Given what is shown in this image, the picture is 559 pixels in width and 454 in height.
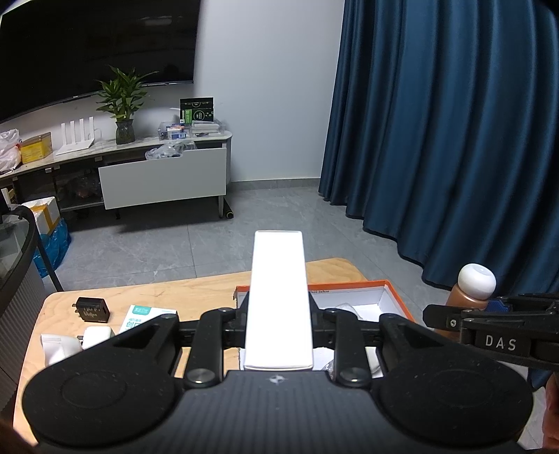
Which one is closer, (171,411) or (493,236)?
(171,411)

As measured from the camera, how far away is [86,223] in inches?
48.20

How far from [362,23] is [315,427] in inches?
68.91

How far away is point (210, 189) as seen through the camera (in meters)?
1.21

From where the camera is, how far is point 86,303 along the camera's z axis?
28.8 centimetres

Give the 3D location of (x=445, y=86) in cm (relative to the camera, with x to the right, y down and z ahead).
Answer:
(71.9, -66.2, 81.3)

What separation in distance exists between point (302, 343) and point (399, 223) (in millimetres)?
1367

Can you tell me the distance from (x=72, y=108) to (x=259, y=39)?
3.919 ft

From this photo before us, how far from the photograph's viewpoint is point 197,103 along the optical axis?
4.177 ft

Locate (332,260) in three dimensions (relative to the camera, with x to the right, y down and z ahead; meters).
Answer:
(0.104, 0.041, 0.502)

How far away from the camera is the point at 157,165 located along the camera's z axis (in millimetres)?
1038

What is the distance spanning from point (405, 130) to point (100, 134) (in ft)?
5.52

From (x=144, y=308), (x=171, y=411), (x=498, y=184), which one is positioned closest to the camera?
(x=171, y=411)

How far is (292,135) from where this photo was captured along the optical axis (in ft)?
5.48

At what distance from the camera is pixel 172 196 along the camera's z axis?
114.6 centimetres

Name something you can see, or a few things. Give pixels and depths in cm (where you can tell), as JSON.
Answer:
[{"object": "TV stand", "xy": [161, 175], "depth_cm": 106.9}, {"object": "wooden table", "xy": [196, 293], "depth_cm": 38.7}, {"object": "green-white carton", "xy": [145, 316]}, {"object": "black charger", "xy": [92, 309], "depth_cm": 29.1}, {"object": "white plug", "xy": [96, 336]}, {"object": "white rectangular box", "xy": [278, 300], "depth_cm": 10.4}]

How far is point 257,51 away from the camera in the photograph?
4.181ft

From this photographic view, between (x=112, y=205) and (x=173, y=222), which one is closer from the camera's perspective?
(x=112, y=205)
